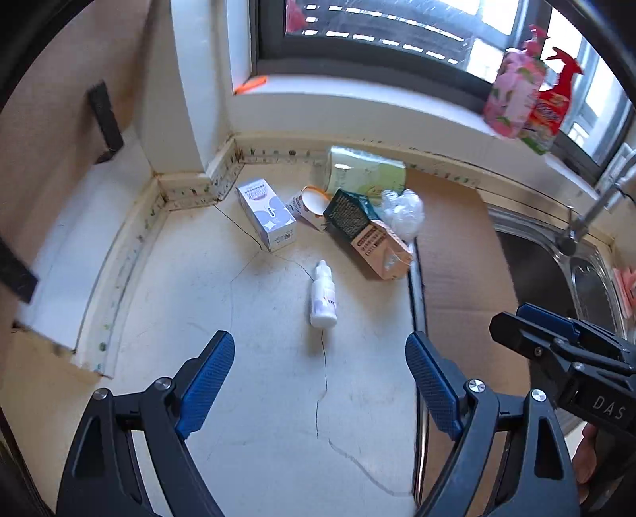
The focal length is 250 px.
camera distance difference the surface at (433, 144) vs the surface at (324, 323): 5 in
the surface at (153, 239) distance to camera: 11 in
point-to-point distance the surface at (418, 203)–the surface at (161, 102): 13 in
